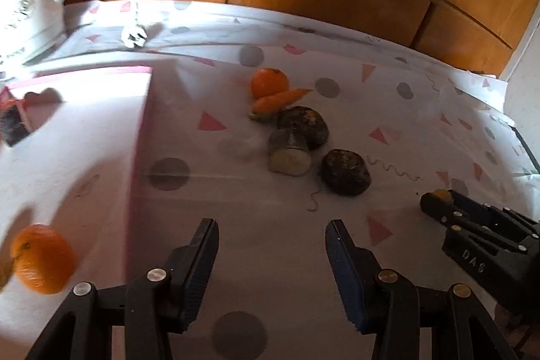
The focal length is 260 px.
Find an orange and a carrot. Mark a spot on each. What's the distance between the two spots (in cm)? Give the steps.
Orange: at (267, 82), depth ≈ 24.3 cm
Carrot: at (272, 103), depth ≈ 23.1 cm
Gap across the image ≈ 2.4 cm
Depth gap = 24.3 - 23.1 = 1.2 cm
Straight-line distance = sqrt(gap across the image^2 + depth gap^2) = sqrt(2.4^2 + 1.2^2) = 2.7 cm
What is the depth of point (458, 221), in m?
0.147
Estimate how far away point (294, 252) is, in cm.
16.0
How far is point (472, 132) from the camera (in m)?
0.350
